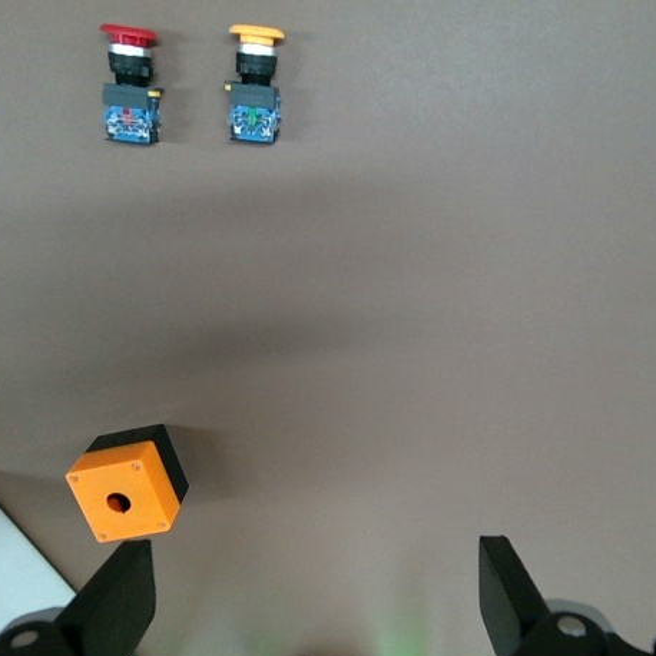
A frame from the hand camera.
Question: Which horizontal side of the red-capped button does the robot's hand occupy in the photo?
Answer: right

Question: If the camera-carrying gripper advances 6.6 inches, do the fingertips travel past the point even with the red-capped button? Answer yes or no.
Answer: no

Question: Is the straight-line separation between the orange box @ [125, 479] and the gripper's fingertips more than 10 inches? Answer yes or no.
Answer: yes

